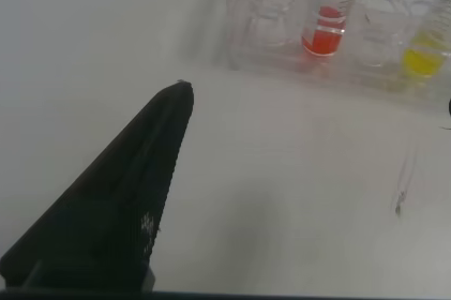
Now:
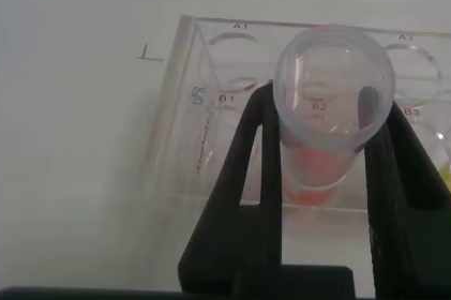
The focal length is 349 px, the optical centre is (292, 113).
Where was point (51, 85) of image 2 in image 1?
out of view
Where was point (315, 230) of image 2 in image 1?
[318, 83]
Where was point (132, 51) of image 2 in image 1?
out of view
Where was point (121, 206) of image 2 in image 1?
[187, 51]
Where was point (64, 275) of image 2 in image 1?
[148, 86]
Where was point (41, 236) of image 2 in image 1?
[132, 61]
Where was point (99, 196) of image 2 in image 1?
[172, 44]
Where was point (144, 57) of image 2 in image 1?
out of view
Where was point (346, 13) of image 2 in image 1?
out of view
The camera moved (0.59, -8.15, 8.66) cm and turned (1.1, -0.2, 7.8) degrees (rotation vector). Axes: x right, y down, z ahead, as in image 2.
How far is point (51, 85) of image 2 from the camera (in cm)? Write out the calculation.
In image 1: out of view, so can't triangulate
Estimated depth ≈ 21.8 cm
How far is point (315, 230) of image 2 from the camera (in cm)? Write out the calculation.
In image 1: (318, 83)
Lens distortion: small
Corrected for the turn = (318, 83) rotated by (-1.1, 0.2, -7.8) degrees = (315, 86)
Shift in y = 86 - 230 = -144 px
Pixels from centre = 86 - 113 = -27 px
Depth = (focal length × move down - pixels from centre × move ahead) / shift = (349 × (-8.15) - (-27) × 8.66) / (-144) = (-2844.35 - (-233.82)) / (-144) = -2610.53 / (-144) = 18.1 cm
